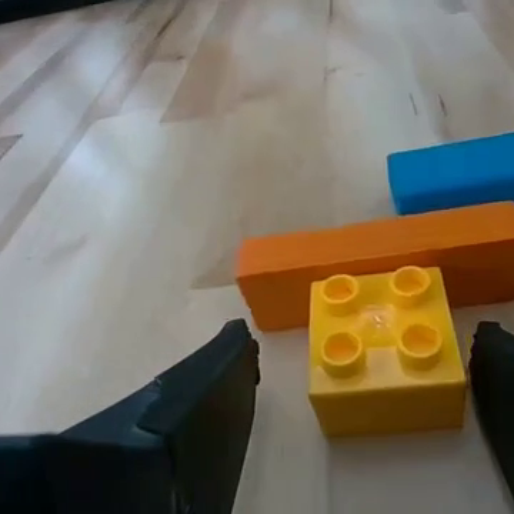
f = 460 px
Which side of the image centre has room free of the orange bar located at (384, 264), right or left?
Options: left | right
left
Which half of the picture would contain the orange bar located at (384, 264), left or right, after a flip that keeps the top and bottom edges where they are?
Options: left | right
left
